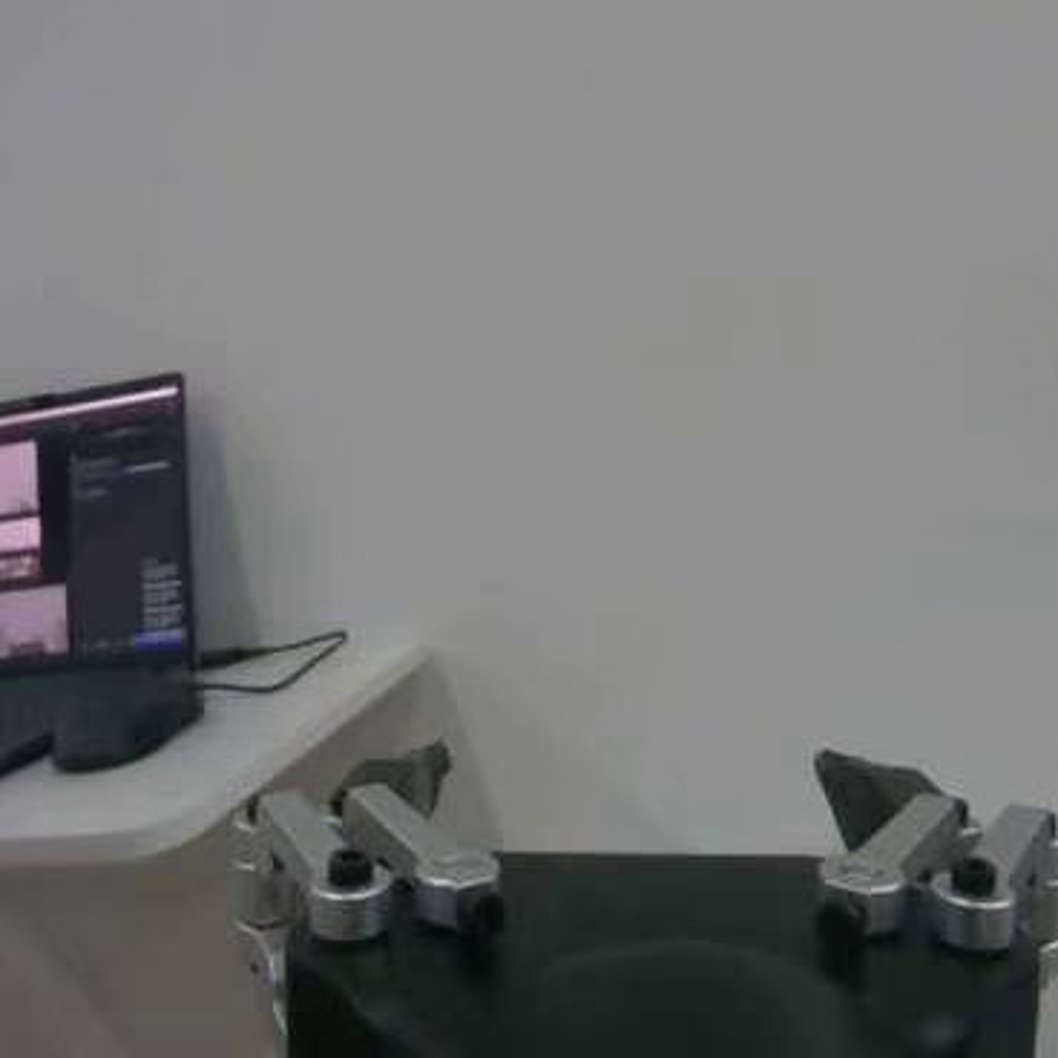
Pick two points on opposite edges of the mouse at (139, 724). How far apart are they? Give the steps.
True size ≈ 9.6 cm
Edge pixels: (52, 745), (203, 710)
Size in pixels = √((203 - 52)² + (745 - 710)²) = 155 px
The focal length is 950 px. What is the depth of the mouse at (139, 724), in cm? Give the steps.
Depth = focal length × true size / size in pixels = 950 × 9.6 / 155 = 58.8 cm
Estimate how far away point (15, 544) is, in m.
0.830
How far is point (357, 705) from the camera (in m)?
0.675
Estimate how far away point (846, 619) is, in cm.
72.7
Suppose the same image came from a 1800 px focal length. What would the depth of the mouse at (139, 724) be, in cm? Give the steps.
Depth = focal length × true size / size in pixels = 1800 × 9.6 / 155 = 111.5 cm
